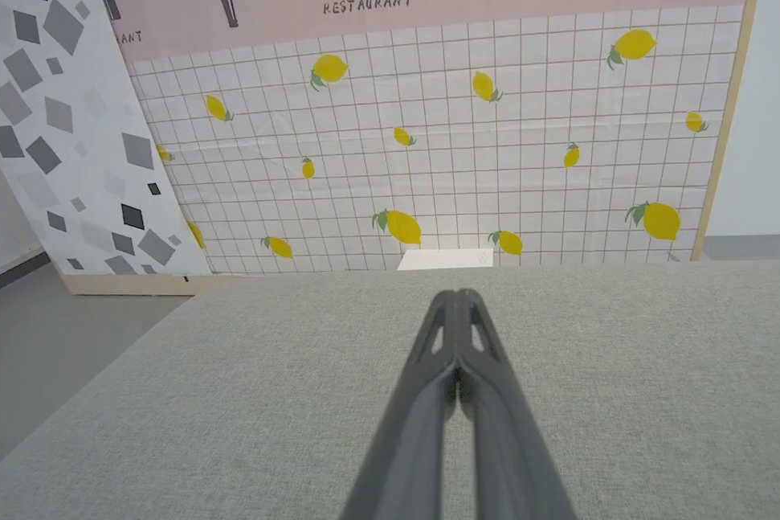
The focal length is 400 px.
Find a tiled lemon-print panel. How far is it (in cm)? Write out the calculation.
Pixel: (444, 153)
Opposite edges: (166, 168), (719, 131)
Size in the image = sqrt((719 - 166)^2 + (168 - 131)^2) = 554 px
True size ≈ 128.8 cm
Distance = focal length * true size / size in the image = 400 * 128.8 / 554 = 93.0 cm
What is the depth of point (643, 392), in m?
0.25
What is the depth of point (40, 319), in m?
1.20
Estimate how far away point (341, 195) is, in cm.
97.1
